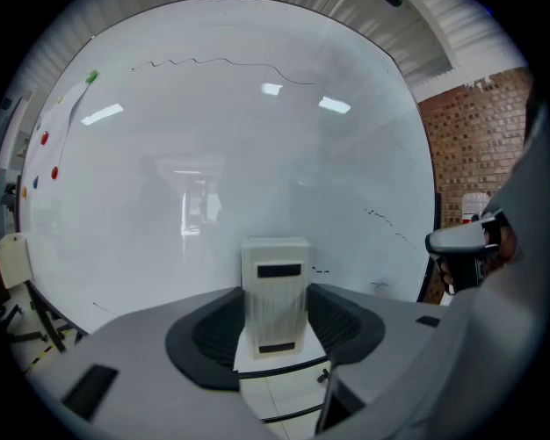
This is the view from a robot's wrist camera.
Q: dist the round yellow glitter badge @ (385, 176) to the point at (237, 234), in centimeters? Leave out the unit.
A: can't see any round yellow glitter badge
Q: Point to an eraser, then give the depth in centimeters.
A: (276, 294), 9.0 cm
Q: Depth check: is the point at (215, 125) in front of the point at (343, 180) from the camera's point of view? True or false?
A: true
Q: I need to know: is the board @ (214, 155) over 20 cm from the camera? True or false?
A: false
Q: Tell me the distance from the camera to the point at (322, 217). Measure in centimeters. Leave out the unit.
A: 14.0
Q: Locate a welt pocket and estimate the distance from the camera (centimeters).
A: no welt pocket in view
